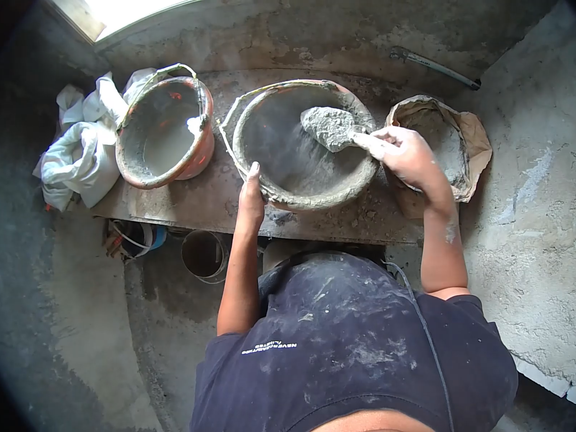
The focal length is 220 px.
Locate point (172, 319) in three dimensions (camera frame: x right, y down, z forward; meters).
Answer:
(-0.894, 0.776, 1.395)

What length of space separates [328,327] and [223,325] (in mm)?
246

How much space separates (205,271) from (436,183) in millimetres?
1319

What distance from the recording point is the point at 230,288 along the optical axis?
41.4 centimetres

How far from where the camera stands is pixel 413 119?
0.472 metres

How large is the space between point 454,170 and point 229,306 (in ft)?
2.087

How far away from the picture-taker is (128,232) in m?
1.123

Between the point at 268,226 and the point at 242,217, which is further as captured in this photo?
the point at 268,226

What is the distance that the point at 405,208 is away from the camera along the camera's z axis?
53.6cm

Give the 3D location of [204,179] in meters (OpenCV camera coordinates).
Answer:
(-0.247, -0.108, 0.615)

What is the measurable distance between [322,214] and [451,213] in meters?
0.354

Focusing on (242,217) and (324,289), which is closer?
(324,289)

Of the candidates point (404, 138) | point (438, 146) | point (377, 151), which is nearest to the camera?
point (404, 138)

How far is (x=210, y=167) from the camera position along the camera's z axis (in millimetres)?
619

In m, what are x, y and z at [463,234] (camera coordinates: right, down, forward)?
(0.552, 0.057, 0.537)

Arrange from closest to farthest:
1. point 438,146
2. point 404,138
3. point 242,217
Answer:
1. point 404,138
2. point 242,217
3. point 438,146

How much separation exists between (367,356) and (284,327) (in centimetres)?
11.9

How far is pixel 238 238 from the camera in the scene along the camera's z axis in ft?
1.369

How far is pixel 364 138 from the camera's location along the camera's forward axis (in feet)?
1.194

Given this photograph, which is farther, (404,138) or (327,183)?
(327,183)

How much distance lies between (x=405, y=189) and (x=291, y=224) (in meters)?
0.311

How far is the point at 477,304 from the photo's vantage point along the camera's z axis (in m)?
0.241

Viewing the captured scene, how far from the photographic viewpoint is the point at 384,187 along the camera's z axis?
57.9cm
